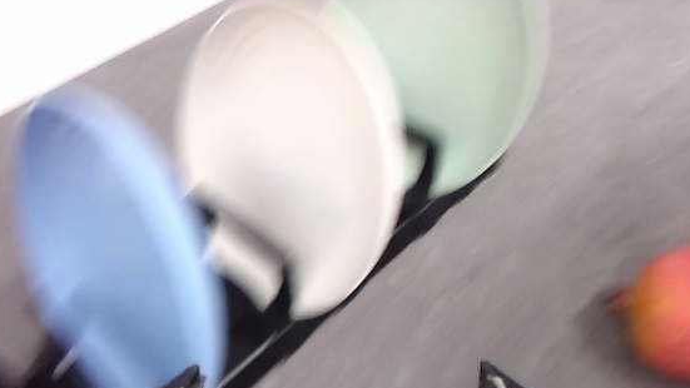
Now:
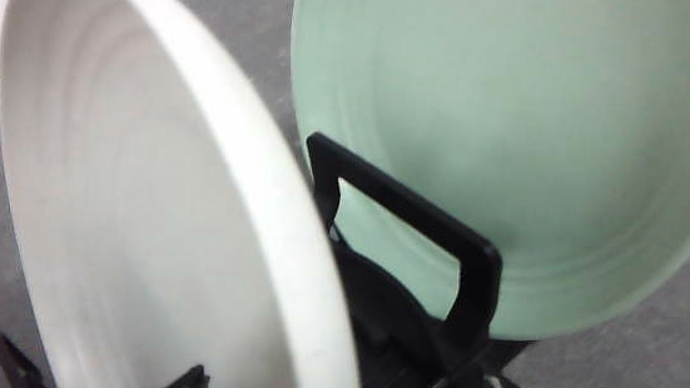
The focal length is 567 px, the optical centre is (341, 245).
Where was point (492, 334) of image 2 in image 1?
[432, 195]
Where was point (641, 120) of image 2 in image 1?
[494, 81]
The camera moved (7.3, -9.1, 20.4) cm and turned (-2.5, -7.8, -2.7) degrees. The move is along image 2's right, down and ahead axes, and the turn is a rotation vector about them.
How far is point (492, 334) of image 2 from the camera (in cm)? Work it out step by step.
Match in image 1: (432, 195)
Lens distortion: small
Corrected for the turn = (432, 195) rotated by (2.5, 7.8, 2.7) degrees = (517, 174)
Parallax in y = 174 - 334 = -160 px
Pixels from centre = 174 - 245 = -71 px
Depth = (focal length · move down - pixels from centre · move ahead) / parallax = (567 · (-9.1) - (-71) · 20.4) / (-160) = (-5159.7 - (-1448.4)) / (-160) = -3711.3 / (-160) = 23.2 cm
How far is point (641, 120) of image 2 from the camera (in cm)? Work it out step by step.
Match in image 1: (494, 81)
Lens distortion: small
Corrected for the turn = (494, 81) rotated by (2.5, 7.8, 2.7) degrees = (592, 55)
Parallax in y = 55 - 120 = -65 px
Pixels from centre = 55 - 245 = -190 px
Depth = (focal length · move down - pixels from centre · move ahead) / parallax = (567 · (-9.1) - (-190) · 20.4) / (-65) = (-5159.7 - (-3876)) / (-65) = -1283.7 / (-65) = 19.7 cm
